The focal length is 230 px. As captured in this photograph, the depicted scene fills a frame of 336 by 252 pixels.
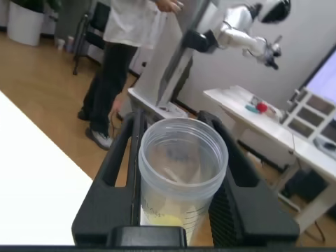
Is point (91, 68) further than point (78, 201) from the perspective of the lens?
Yes

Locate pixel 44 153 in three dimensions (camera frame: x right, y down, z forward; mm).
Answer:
(-227, 51, 400)

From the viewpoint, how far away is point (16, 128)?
418 mm

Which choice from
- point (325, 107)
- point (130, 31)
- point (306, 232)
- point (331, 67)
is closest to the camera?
point (130, 31)

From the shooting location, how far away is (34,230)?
285 mm

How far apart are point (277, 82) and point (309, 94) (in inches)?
51.87

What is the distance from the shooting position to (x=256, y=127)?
4.284 ft

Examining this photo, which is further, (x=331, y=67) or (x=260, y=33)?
(x=260, y=33)

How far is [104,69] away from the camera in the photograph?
1.451m

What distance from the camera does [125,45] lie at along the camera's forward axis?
54.83 inches

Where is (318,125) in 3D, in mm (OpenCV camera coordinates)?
(984, -6, 1550)

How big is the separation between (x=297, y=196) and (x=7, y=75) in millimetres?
3120

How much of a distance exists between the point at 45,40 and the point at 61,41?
297 millimetres

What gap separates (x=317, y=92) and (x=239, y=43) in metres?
1.416

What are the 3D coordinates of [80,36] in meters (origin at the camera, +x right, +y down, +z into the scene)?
(-1.014, -1.028, 2.554)

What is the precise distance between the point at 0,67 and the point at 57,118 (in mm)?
853

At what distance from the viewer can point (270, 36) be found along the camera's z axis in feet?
8.795

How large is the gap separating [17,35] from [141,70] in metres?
1.727

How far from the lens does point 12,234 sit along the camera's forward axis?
267 millimetres

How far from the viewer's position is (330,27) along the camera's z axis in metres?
2.430

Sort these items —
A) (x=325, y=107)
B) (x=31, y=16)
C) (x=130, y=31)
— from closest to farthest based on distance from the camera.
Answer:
1. (x=130, y=31)
2. (x=325, y=107)
3. (x=31, y=16)

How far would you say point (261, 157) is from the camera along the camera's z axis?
311.7cm

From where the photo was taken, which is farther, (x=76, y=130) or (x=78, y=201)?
(x=76, y=130)
